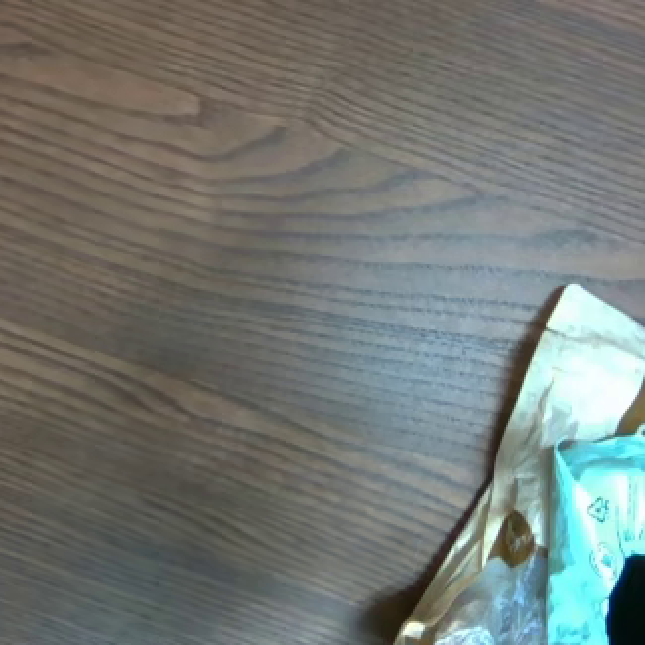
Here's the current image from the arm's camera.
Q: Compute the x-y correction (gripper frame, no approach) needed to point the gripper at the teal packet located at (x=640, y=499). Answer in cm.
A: right by 13.1 and down by 7.9
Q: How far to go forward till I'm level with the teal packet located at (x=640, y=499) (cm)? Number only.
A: 12.0
